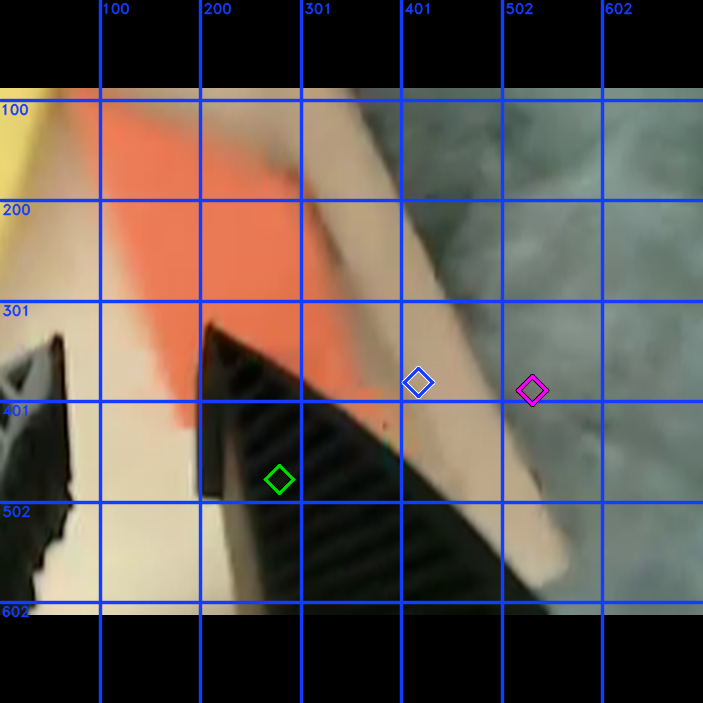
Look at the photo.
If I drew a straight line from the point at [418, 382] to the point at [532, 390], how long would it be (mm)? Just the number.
15

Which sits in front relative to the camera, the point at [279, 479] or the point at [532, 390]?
point at [279, 479]

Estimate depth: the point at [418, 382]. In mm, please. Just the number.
148

